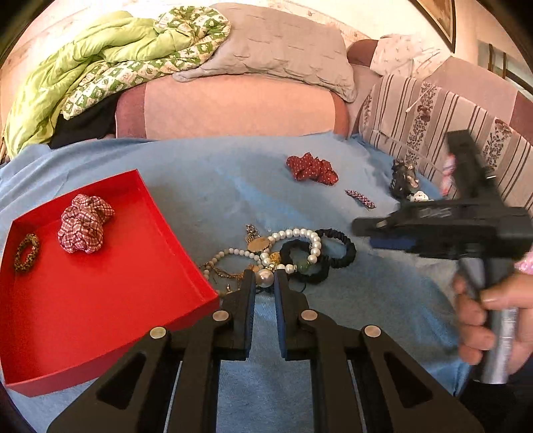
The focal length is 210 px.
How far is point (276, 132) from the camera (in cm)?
60.5
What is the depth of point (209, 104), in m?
0.490
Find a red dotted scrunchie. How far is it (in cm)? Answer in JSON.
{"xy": [311, 168], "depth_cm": 35.1}
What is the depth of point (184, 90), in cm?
44.6
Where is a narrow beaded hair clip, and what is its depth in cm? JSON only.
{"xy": [360, 198], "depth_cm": 34.4}
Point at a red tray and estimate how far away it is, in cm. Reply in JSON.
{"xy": [99, 299], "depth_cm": 13.4}
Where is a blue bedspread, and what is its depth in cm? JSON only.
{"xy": [206, 173], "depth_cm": 33.8}
